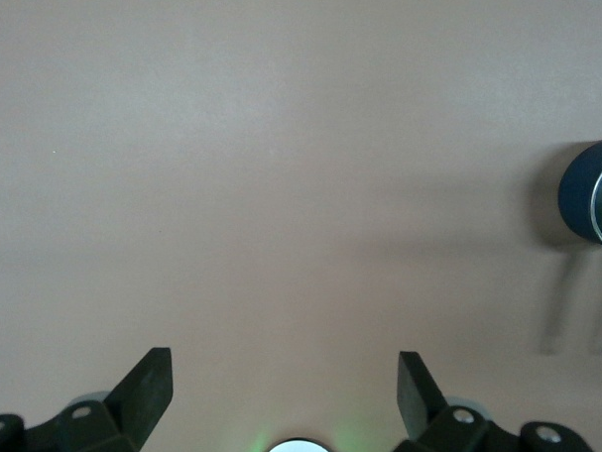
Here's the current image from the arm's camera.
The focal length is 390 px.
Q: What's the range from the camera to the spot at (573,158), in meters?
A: 0.573
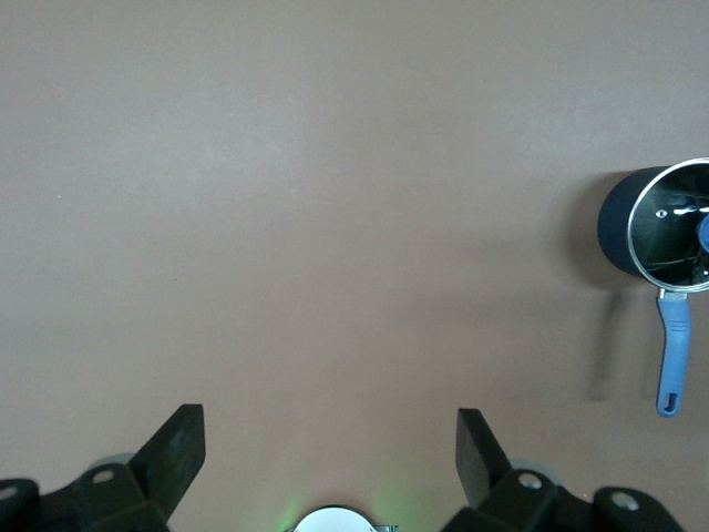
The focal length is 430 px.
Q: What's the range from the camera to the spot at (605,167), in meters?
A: 0.616
